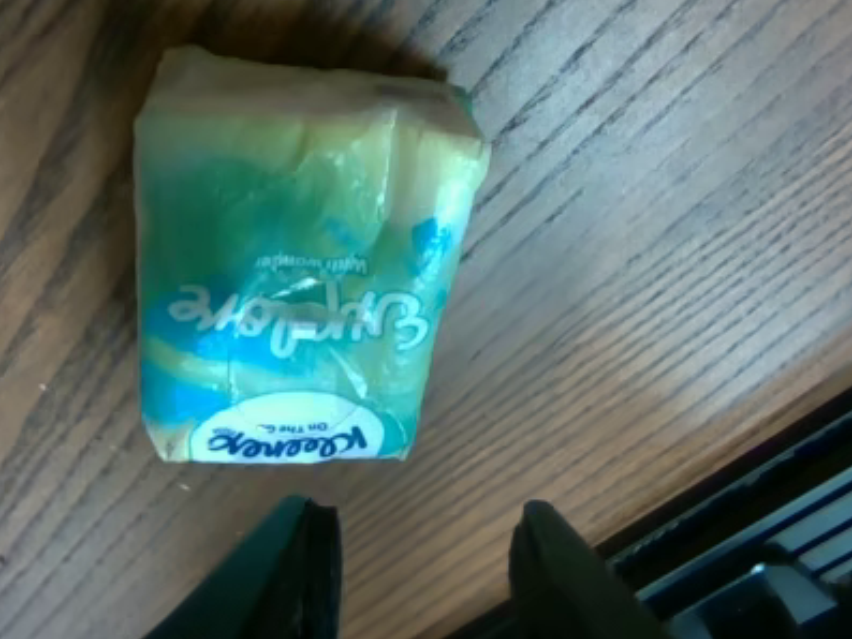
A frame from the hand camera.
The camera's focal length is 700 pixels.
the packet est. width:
49 millimetres
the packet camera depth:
99 millimetres
